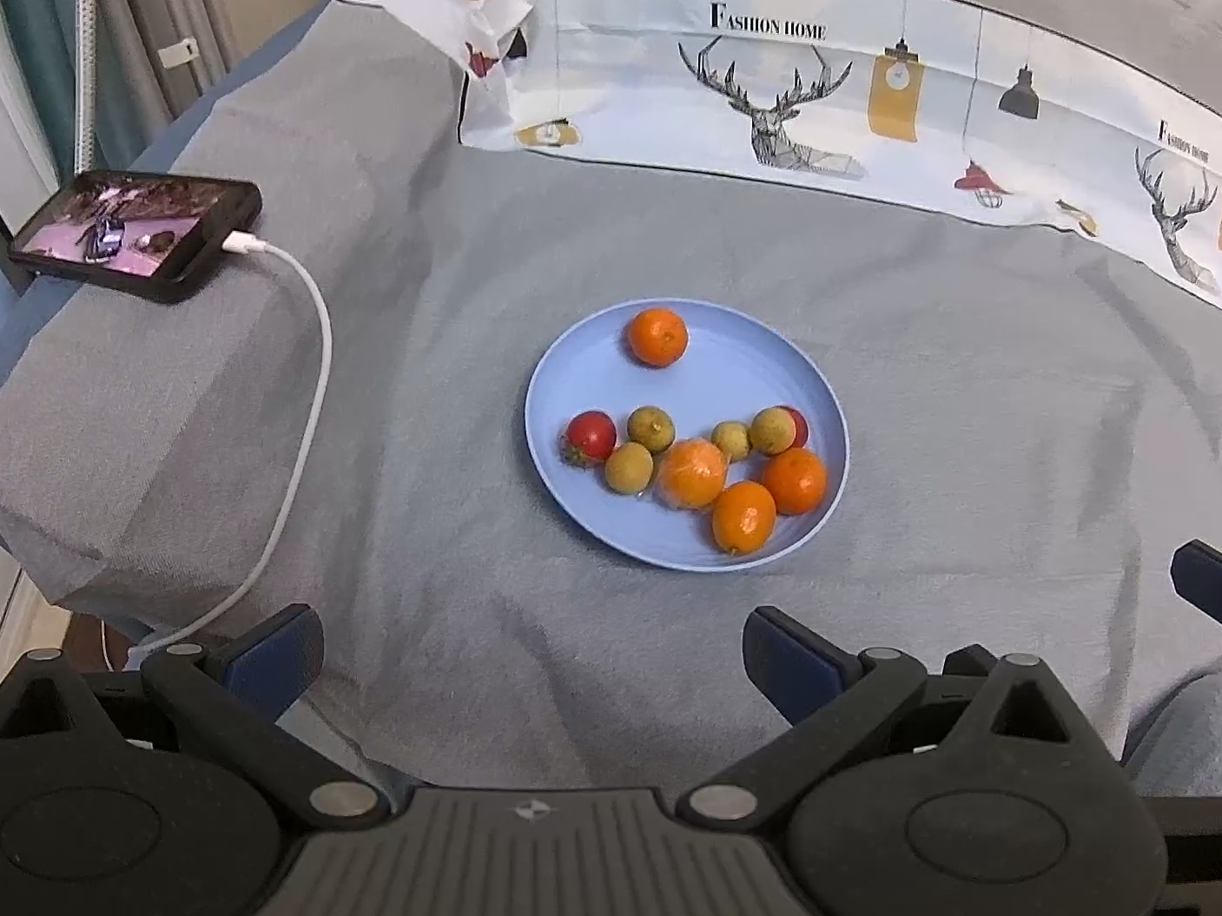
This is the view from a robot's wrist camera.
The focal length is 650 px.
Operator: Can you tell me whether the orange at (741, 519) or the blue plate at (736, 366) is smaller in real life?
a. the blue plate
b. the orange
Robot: b
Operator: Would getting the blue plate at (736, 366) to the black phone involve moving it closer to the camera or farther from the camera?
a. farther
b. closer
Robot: b
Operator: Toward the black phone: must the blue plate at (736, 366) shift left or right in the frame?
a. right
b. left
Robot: b
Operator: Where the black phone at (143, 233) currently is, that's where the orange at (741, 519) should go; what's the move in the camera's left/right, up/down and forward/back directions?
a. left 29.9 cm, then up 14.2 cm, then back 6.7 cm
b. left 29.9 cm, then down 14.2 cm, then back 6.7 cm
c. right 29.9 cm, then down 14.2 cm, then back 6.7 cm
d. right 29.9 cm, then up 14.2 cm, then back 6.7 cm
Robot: a
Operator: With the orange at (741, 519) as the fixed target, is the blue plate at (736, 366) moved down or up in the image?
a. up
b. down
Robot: b
